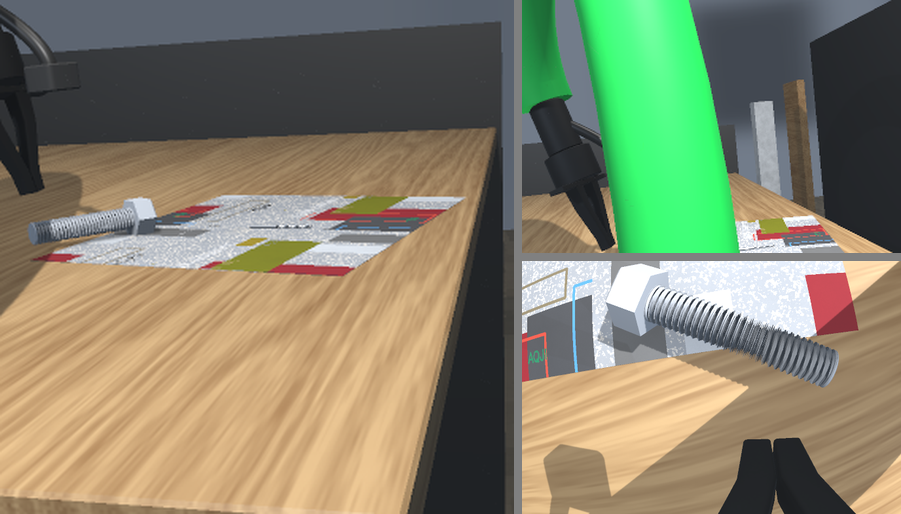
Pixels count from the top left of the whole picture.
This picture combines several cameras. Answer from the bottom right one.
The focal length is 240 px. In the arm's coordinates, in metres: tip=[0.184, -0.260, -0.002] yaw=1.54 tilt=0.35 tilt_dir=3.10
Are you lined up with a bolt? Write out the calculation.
Bolt: at (701, 319)
Where the gripper would land: (761, 425)
Error right in the picture ≈ -0.029 m
Error up in the picture ≈ 0.052 m
Picture right, in the arm's axes = (cos(yaw), sin(yaw)) = (cos(1.54), sin(1.54)) = (0.031, 1.000)
Picture up, in the arm's axes = (-sin(yaw), cos(yaw)) = (-1.000, 0.031)
Move = error right · picture right + error up · picture up = -0.029 · (0.031, 1.000) + 0.052 · (-1.000, 0.031) = (-0.053, -0.027) m
New position = tip + move = (0.184, -0.260) + (-0.053, -0.027) = (0.131, -0.287) m
Length of the move = √((-0.053)² + (-0.027)²) = 0.059 m
Lined up (within 0.02 m)? 0.059 ≥ 0.02, so no
